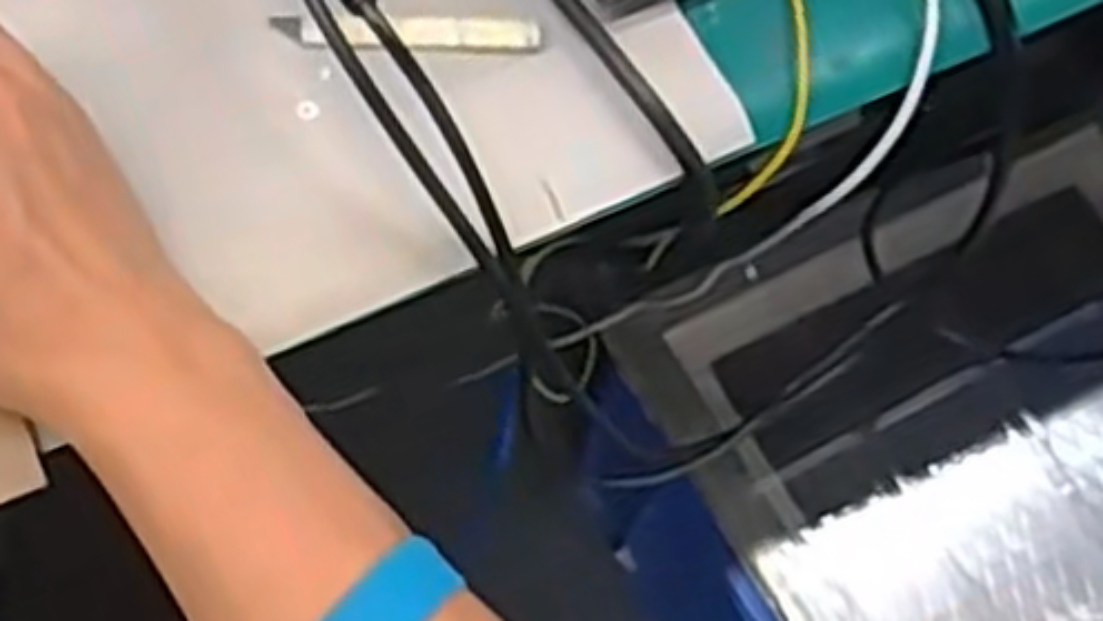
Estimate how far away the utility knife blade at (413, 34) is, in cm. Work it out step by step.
Endpoints: (274, 30), (543, 39)
Actual size ≈ 8.5 cm
Size in the image = √((543 − 274)² + (39 − 30)²) = 269 px
Focal length ≈ 1480 px
Depth = focal length × actual size ÷ size in the image = 1480 × 8.5 ÷ 269 = 46.8 cm
